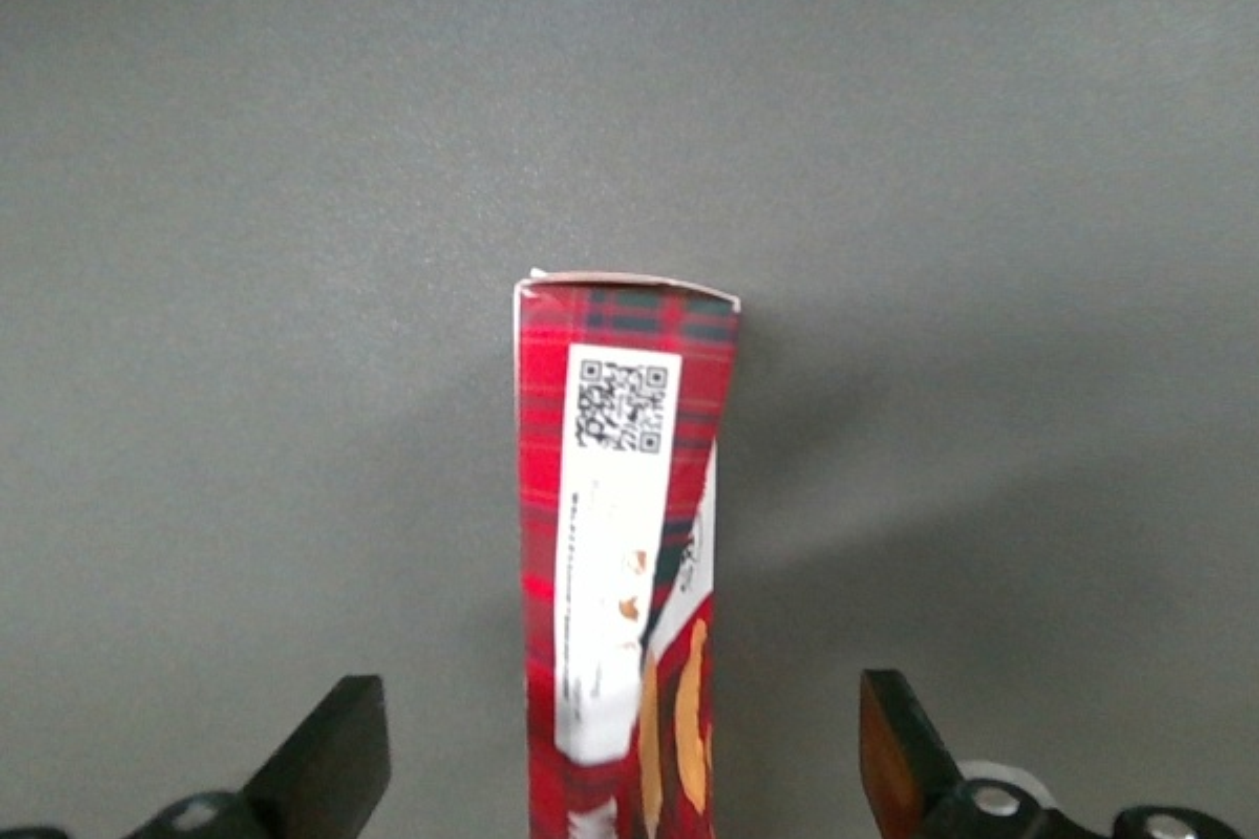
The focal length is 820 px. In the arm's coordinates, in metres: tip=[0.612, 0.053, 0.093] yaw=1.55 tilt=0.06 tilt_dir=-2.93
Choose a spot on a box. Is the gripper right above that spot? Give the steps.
Box: at (628, 596)
Spot straight below the gripper: (616, 678)
Error right in the image ≈ 0.005 m
Error up in the image ≈ 0.023 m
Image right, in the arm's axes = (cos(yaw), sin(yaw)) = (cos(1.55), sin(1.55)) = (0.021, 1.000)
Image up, in the arm's axes = (-sin(yaw), cos(yaw)) = (-1.000, 0.021)
Move = error right × image right + error up × image up = 0.005 × (0.021, 1.000) + 0.023 × (-1.000, 0.021) = (-0.023, 0.005) m
Target = tip + move = (0.612, 0.053) + (-0.023, 0.005) = (0.589, 0.058) m
Length of the move = √((-0.023)² + 0.005²) = 0.024 m
Lined up (within 0.02 m)? 0.024 ≥ 0.02, so no
